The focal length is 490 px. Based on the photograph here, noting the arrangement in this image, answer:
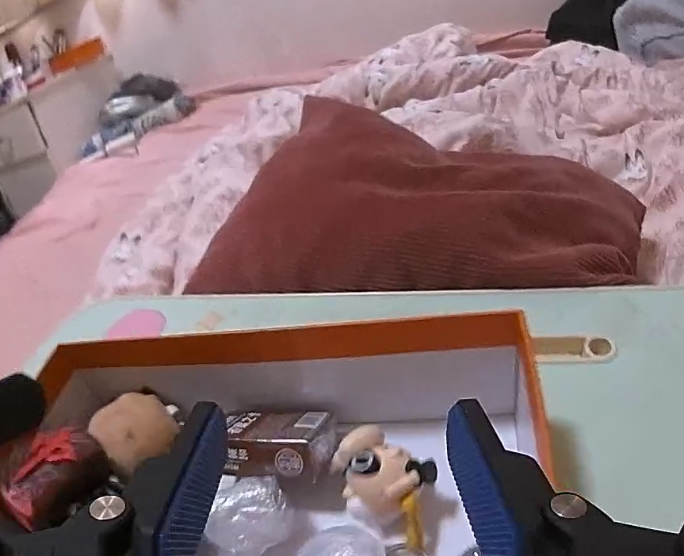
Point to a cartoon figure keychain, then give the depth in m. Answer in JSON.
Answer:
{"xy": [376, 473], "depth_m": 0.178}

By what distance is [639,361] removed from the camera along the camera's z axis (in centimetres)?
22.2

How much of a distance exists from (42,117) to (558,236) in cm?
143.1

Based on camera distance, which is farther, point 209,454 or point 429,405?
point 429,405

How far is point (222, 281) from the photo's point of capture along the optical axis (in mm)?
373

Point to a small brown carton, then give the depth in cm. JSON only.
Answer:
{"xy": [273, 445], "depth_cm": 19.5}

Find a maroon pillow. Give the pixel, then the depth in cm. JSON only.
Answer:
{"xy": [416, 207], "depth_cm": 32.4}

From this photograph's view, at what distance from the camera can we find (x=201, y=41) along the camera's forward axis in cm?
132.7

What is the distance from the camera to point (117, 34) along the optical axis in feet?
4.447

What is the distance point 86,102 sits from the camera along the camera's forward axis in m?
1.336

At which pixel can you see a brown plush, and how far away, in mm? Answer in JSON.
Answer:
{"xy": [131, 425], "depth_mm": 224}

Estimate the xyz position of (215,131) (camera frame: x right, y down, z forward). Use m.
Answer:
(-0.324, -0.377, 1.187)

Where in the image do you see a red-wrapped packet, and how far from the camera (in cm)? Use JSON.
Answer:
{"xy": [43, 473], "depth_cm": 18.1}

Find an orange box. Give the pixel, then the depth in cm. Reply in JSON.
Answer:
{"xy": [289, 338], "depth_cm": 20.9}

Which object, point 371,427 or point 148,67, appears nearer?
point 371,427

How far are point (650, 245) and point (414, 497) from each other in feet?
1.466

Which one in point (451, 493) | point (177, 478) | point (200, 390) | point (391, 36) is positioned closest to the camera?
point (177, 478)

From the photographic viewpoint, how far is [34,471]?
180mm

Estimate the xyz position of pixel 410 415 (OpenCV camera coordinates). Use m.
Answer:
(0.032, 0.064, 0.220)

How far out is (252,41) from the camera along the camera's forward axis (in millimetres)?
1294

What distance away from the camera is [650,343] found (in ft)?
0.749

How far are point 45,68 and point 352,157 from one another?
1.367m

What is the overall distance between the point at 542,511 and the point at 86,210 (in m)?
1.143
